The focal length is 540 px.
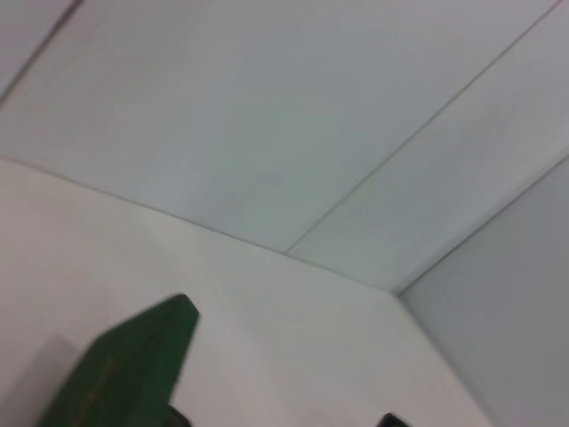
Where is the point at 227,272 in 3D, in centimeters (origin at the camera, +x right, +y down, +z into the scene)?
(-5.0, 5.6, 53.0)

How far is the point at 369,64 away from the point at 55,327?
0.336 metres

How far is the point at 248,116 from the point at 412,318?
0.578 m

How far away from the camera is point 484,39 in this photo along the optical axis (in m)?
0.536

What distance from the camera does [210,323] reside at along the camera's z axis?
0.445 meters

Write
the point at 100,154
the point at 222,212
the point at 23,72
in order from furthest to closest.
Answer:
the point at 222,212, the point at 100,154, the point at 23,72

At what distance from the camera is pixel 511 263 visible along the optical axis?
881mm

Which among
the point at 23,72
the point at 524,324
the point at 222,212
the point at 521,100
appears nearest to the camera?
the point at 23,72

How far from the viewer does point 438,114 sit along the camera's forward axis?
1.958ft

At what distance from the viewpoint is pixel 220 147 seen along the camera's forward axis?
18.84 inches

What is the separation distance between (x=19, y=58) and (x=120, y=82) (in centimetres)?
6.7

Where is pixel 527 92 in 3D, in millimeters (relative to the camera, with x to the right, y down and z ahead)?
(296, -147, 651)

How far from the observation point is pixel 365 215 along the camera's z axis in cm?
70.2

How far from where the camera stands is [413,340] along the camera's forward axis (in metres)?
0.835

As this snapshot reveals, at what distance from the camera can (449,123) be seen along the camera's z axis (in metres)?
0.621

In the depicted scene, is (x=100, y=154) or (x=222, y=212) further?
(x=222, y=212)

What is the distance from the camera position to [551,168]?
875mm

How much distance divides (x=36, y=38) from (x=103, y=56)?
4.3 cm

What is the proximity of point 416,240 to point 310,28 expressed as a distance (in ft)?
1.638

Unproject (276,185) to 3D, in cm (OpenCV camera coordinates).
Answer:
(-0.3, -3.2, 56.0)

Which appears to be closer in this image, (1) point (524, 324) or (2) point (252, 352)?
(2) point (252, 352)

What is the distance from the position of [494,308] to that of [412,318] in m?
0.130

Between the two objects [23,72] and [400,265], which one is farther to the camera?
[400,265]
